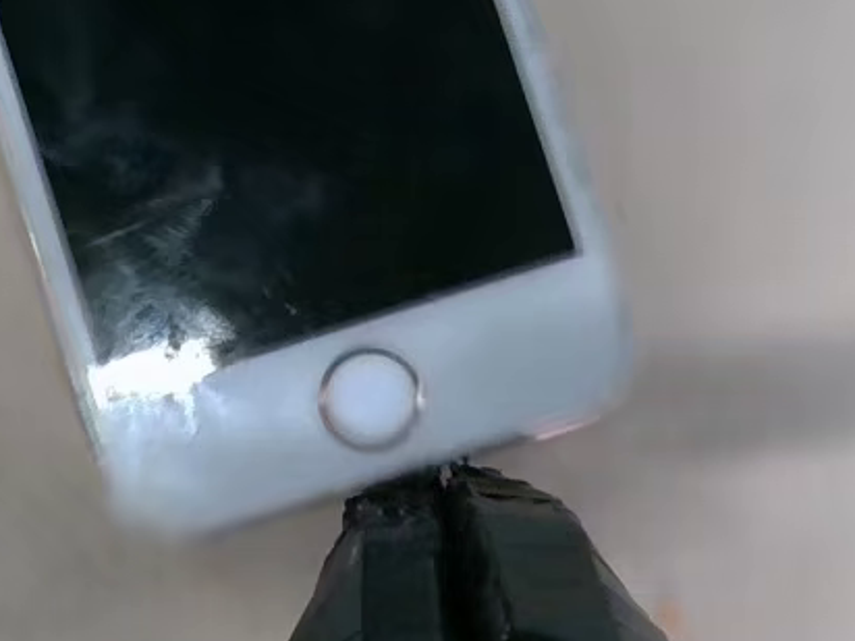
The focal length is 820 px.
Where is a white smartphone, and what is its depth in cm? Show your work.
Pixel: (314, 225)
Edges: (36, 249), (550, 84)
Apparent size = √((550 - 36)² + (249 - 84)²) = 540 px
Real size ≈ 5.9 cm
Depth = focal length × real size / apparent size = 820 × 5.9 / 540 = 9.0 cm
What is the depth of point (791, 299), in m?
0.120
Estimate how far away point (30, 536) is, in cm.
9.8
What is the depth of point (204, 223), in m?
0.085
